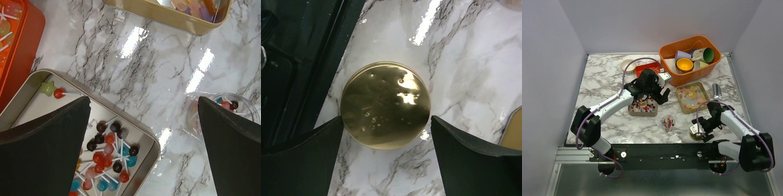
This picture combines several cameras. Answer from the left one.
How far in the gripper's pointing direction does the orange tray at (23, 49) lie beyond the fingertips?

10.4 cm

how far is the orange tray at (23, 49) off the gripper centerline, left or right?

left by 15.4 cm

